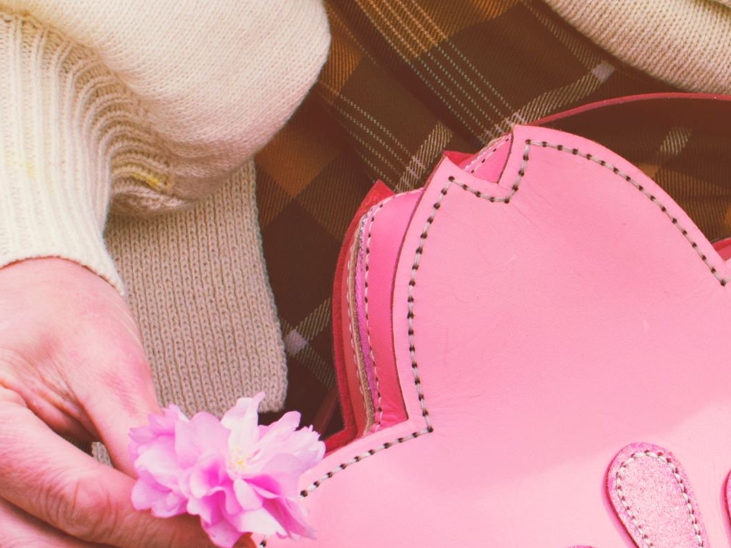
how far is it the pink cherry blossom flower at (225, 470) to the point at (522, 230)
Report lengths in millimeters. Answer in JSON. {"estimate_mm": 136}
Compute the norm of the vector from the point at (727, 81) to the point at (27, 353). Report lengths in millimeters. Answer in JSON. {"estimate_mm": 233}
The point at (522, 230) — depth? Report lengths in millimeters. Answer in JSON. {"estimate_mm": 533}
